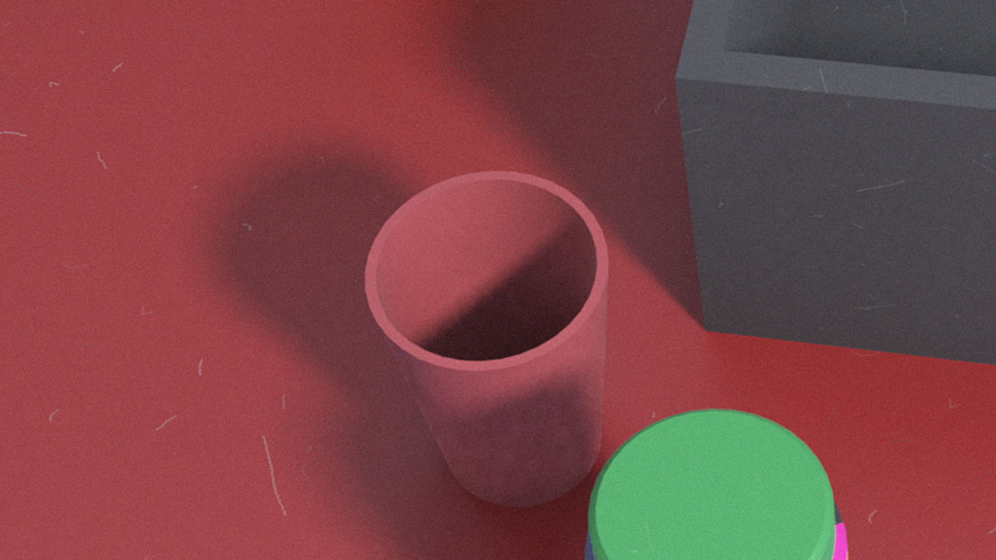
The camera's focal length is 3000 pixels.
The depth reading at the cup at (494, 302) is 867 mm.
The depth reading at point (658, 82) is 954 mm.
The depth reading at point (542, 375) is 803 mm.
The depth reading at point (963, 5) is 953 mm.
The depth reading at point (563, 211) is 826 mm.
